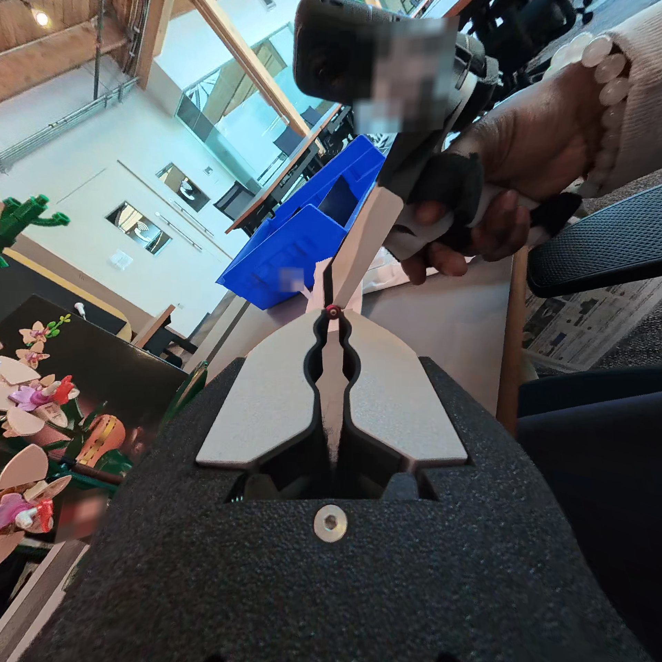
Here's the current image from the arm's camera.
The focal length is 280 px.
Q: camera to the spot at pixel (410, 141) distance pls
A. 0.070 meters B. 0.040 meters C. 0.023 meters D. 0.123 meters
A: D
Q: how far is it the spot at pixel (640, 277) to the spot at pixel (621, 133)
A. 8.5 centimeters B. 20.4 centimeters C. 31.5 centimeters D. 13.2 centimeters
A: D
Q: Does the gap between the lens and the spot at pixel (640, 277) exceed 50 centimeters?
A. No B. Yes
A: A
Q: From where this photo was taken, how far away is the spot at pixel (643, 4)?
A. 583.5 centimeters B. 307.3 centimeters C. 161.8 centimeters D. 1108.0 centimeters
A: C
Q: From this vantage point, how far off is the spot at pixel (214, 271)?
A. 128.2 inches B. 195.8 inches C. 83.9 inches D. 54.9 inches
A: B
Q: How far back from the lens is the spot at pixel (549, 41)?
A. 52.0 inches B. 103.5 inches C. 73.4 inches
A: A
